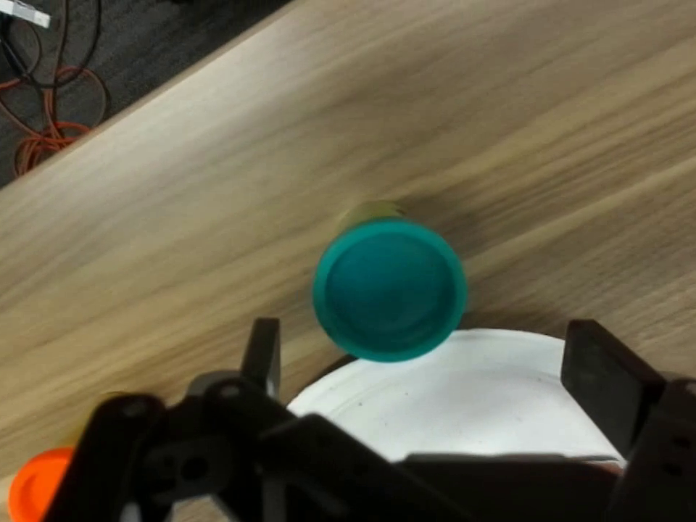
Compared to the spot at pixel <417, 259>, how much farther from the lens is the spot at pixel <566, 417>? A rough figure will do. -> About 0.07 m.
